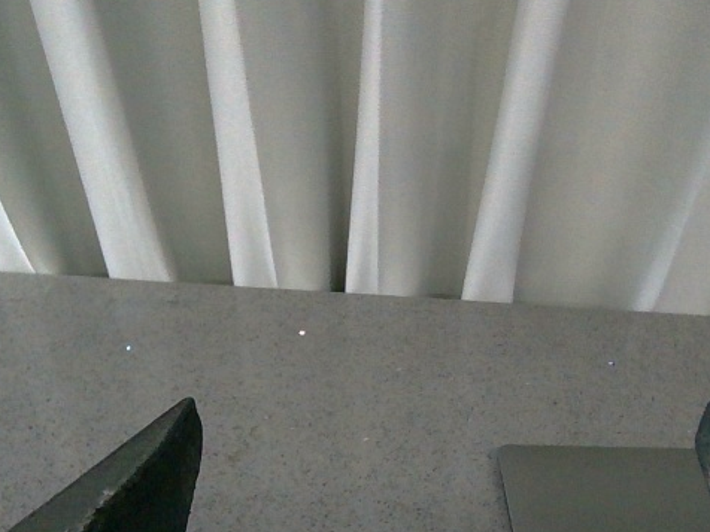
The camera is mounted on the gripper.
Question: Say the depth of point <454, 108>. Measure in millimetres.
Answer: 582mm

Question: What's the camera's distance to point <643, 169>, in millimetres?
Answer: 584mm

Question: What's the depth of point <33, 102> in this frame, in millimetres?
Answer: 618mm

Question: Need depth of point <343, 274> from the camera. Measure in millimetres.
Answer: 697mm

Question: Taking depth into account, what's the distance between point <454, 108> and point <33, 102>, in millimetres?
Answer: 419mm

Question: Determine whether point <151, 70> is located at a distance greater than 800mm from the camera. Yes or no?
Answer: no

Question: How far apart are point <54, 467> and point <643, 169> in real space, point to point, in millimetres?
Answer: 586mm

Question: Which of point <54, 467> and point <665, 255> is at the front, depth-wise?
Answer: point <54, 467>

